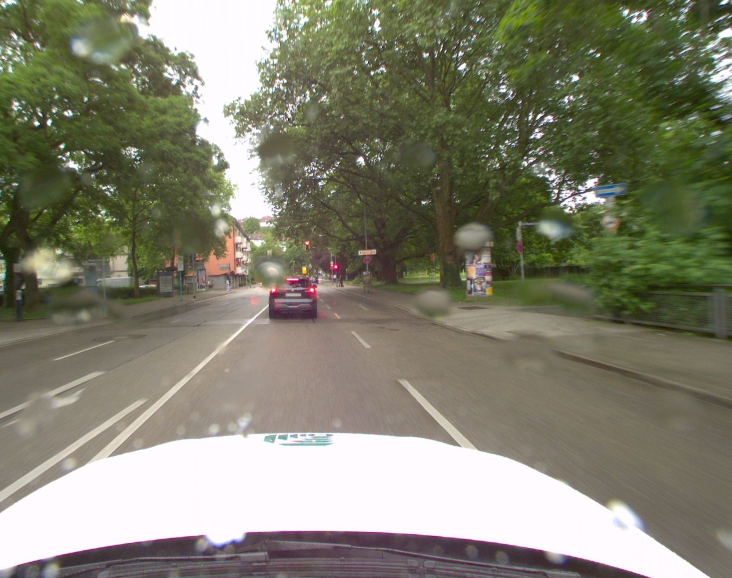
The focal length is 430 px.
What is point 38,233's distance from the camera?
72.9 feet

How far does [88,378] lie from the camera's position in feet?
20.3

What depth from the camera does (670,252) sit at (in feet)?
31.3

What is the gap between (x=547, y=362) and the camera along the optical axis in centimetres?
785

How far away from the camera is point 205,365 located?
7194 millimetres

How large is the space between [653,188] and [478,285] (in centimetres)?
1113

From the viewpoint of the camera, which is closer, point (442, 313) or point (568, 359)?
point (568, 359)

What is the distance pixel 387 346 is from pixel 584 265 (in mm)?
6089

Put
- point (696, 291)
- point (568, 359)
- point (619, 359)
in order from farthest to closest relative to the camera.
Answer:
point (696, 291) → point (568, 359) → point (619, 359)

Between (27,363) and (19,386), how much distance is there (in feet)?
7.49

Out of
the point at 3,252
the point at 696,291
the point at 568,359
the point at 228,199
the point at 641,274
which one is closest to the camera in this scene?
the point at 568,359

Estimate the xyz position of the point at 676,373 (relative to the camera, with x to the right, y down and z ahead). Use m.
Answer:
(4.03, 1.09, 6.55)

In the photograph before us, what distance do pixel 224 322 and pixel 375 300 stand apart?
1396 centimetres

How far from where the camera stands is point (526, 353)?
28.7 feet

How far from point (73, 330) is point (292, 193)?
2267cm

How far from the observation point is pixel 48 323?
16179 millimetres

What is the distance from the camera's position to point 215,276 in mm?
68169

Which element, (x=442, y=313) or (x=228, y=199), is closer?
(x=442, y=313)

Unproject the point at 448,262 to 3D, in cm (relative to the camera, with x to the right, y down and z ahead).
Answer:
(515, -179, 2960)

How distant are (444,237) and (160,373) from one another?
25316 millimetres

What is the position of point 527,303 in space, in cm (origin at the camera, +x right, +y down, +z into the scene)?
(667, 58, 1976)

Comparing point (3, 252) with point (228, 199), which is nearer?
point (3, 252)

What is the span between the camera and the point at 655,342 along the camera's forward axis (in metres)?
8.79
